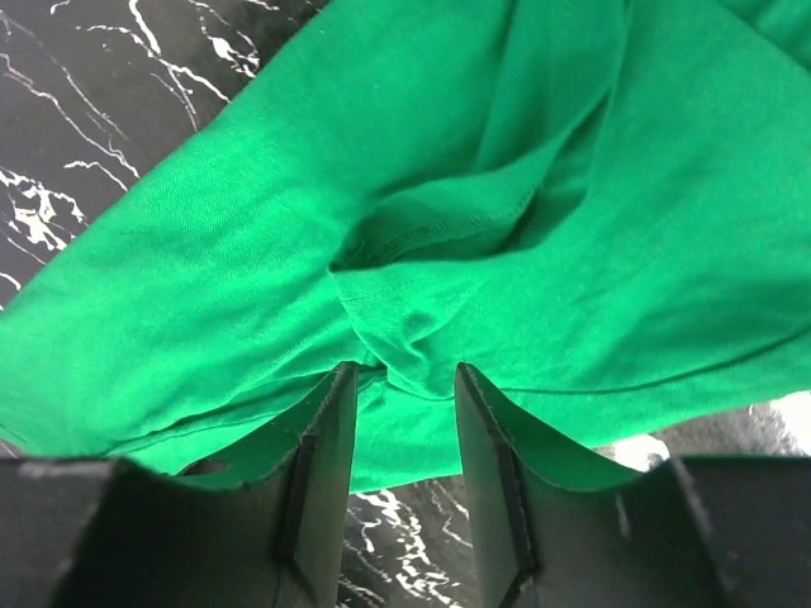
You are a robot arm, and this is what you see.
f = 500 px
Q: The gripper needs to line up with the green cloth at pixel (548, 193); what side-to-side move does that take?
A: right by 5 centimeters
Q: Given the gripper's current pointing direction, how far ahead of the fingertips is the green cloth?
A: ~5 centimeters
